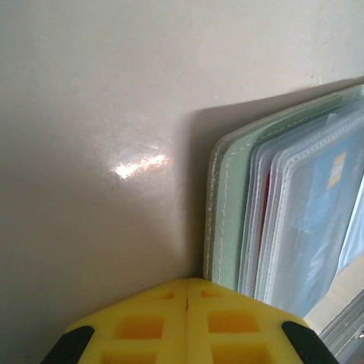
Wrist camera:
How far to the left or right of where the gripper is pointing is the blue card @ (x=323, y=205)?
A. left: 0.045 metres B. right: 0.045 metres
B. right: 0.045 metres
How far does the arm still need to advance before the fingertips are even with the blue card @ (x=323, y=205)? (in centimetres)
1.6 centimetres
